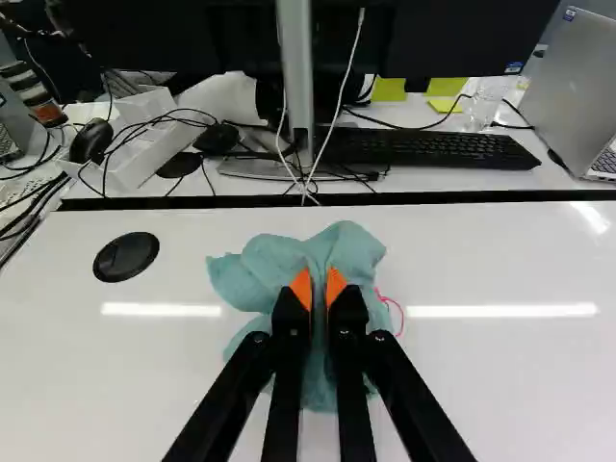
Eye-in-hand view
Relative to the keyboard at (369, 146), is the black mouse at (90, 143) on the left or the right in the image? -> left
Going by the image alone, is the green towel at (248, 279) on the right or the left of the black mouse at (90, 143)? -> right
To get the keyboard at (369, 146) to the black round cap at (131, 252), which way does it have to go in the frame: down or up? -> down
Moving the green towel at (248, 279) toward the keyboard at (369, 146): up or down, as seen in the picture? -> up
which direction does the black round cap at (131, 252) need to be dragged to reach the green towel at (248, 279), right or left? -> right
